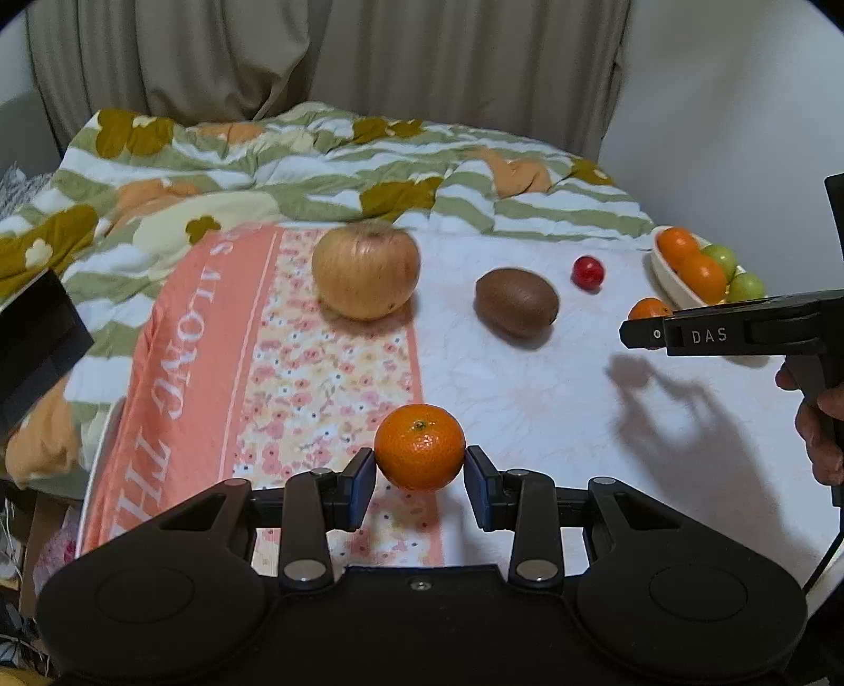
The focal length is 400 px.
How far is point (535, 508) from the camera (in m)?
0.086
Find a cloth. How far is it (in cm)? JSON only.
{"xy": [531, 67], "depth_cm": 109.4}
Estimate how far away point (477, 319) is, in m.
0.289
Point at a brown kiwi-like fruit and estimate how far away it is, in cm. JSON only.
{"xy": [517, 301], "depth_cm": 25.8}
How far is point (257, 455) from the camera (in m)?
0.200
